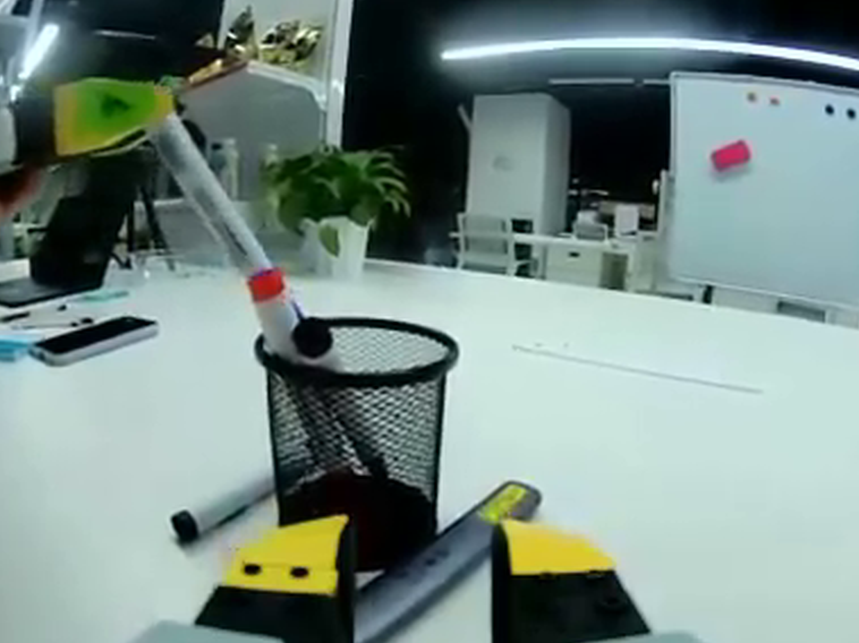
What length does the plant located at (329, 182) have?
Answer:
Approximately 32.5 cm.
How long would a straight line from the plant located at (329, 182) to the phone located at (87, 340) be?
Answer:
roughly 64.4 cm
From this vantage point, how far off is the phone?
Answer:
42.9 cm from the camera.
